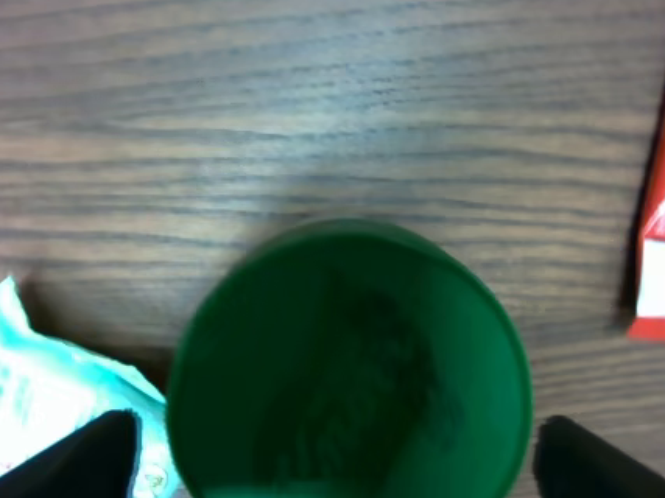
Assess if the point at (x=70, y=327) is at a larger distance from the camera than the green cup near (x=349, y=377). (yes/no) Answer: Yes
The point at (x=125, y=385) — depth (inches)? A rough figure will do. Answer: Its depth is about 6 in.
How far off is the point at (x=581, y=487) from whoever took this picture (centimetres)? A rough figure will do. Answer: 8 cm.
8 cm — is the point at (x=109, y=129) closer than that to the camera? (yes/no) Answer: No
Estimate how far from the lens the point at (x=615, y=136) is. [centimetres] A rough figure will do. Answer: Around 17 cm.
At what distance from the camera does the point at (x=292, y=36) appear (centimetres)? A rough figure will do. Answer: Roughly 16 cm from the viewpoint.
